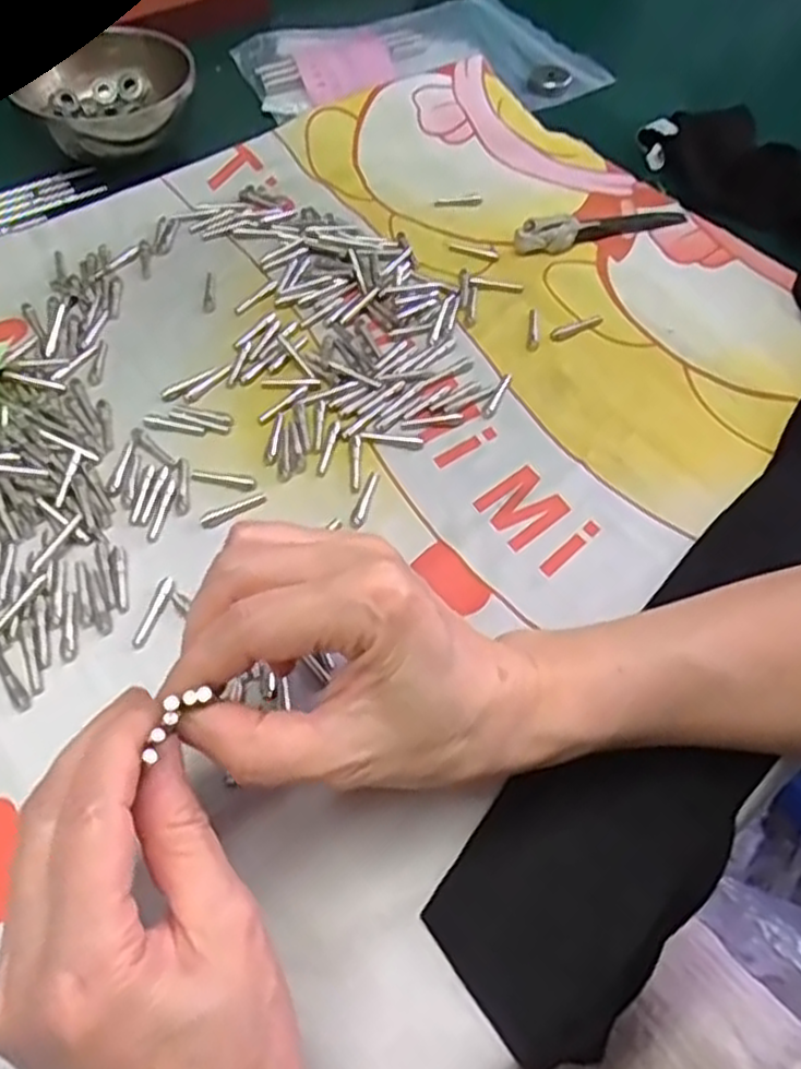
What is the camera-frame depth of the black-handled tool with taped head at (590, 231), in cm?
46.6
